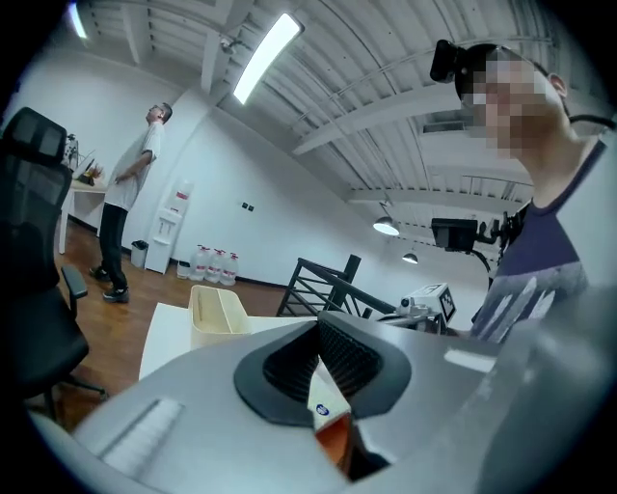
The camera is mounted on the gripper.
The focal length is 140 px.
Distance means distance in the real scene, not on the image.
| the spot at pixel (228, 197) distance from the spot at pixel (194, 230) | 2.3 ft |
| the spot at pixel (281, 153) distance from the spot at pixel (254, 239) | 5.2 ft |
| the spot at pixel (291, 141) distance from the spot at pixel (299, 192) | 3.2 ft |
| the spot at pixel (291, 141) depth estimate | 7.7 ft |
